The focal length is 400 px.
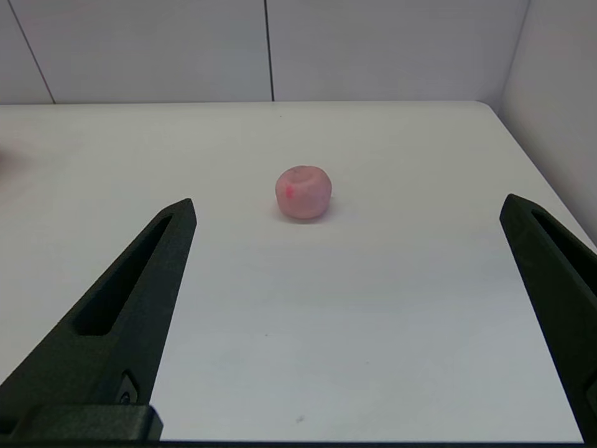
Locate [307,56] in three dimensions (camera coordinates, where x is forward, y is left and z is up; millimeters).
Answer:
(647, -15, 269)

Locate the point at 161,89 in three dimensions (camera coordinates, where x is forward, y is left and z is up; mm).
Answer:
(700, 237, 233)

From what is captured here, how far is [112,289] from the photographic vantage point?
90mm

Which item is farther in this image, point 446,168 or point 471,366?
point 446,168

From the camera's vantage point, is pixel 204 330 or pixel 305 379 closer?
pixel 305 379

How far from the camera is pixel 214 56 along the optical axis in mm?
658

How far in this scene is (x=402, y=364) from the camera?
0.296 meters

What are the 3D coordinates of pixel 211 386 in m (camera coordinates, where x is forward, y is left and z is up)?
(0.291, 0.063, -0.118)

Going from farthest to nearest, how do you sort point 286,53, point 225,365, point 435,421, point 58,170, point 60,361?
point 286,53 → point 58,170 → point 225,365 → point 435,421 → point 60,361

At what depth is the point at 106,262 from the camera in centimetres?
39.9

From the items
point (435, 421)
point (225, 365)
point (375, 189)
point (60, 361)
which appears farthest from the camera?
point (375, 189)

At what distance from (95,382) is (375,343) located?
0.887ft

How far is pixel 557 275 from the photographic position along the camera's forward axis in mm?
93

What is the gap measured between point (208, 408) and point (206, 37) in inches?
22.09

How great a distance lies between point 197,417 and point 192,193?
0.280m

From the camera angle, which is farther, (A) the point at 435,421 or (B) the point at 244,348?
(B) the point at 244,348

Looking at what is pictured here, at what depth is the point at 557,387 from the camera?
0.901 ft

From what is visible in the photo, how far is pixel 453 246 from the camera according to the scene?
0.393 metres

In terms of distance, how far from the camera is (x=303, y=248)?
0.402 meters

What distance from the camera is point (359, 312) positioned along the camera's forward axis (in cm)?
33.6

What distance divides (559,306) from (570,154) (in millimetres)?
489

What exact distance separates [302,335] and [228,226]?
16.4 cm

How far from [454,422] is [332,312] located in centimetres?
12.1
